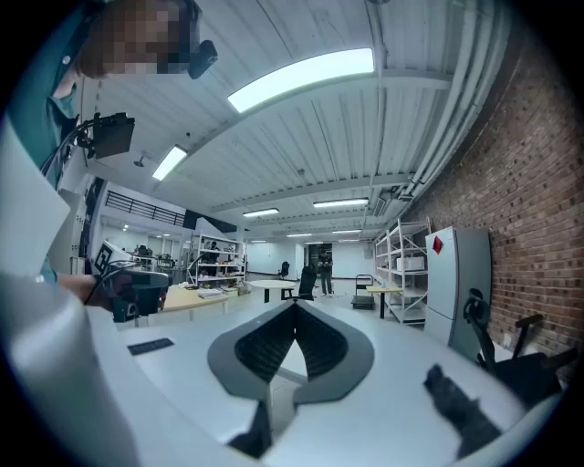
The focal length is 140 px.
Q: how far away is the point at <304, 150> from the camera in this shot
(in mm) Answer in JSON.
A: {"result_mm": 1928}
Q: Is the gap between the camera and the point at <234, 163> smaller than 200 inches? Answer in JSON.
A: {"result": true}
